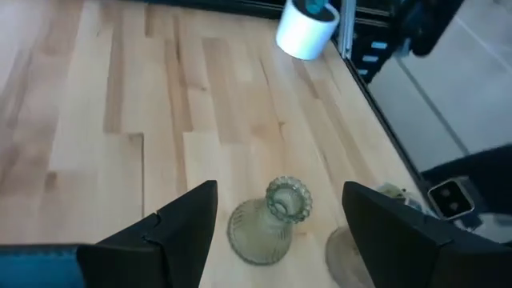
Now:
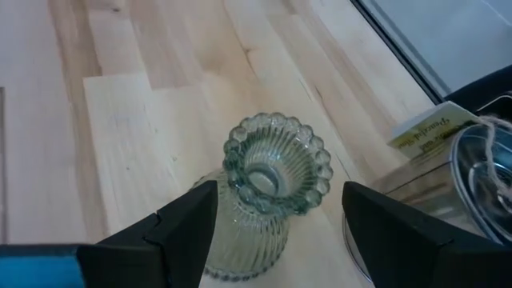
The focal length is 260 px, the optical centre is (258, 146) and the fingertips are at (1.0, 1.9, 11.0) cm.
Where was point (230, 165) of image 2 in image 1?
[269, 197]
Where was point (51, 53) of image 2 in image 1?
[167, 114]
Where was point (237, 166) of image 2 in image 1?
[270, 200]
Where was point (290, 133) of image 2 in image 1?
[295, 187]
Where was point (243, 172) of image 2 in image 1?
[273, 201]
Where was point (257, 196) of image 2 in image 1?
[277, 212]
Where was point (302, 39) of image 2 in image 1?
[319, 118]
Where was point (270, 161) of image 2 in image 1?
[285, 199]
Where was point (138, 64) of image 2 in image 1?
[213, 126]
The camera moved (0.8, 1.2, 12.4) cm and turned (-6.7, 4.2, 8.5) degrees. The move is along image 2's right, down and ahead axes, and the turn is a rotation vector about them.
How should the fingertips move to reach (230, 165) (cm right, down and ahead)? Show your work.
Same point in image 1: (269, 197)
Lens distortion: small
Corrected for the turn = (269, 197) rotated by (6.7, -4.2, -8.5) degrees = (255, 165)
Shift in x = 255 - 230 = 25 px
Pixels from centre = 255 - 258 = -3 px
Depth = (focal length * move right - pixels from centre * move ahead) / shift = (260 * 0.8 - (-3) * 12.4) / 25 = (208 - (-37.2)) / 25 = 245.2 / 25 = 9.8 cm
Right of the camera = (x - centre x) * depth / focal length = (230 - 258) * 9.8 / 260 = -1.1 cm
Down from the camera = (y - centre y) * depth / focal length = (165 - 146) * 9.8 / 260 = 0.7 cm
From the fingertips = (right, down, depth) - fingertips = (-1.1, 0.7, 9.8) - (1.0, 1.9, 11.0) = (-2.1, -1.2, -1.2) cm
Between the fingers? maybe
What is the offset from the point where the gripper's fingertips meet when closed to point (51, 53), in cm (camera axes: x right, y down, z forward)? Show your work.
Same point in image 1: (167, 114)
Lens distortion: small
Corrected for the turn = (167, 114) rotated by (6.7, -4.2, -8.5) degrees = (137, 97)
Shift in x = 137 - 51 = 86 px
Pixels from centre = 137 - 258 = -121 px
Depth = (focal length * move right - pixels from centre * move ahead) / shift = (260 * 0.8 - (-121) * 12.4) / 86 = (208 - (-1500.4)) / 86 = 1708.4 / 86 = 19.9 cm
Right of the camera: about -16.1 cm
Down from the camera: about -7.3 cm
From the fingertips = (right, down, depth) - fingertips = (-16.1, -7.3, 19.9) - (1.0, 1.9, 11.0) = (-17.1, -9.2, 8.9) cm
Between the fingers? no
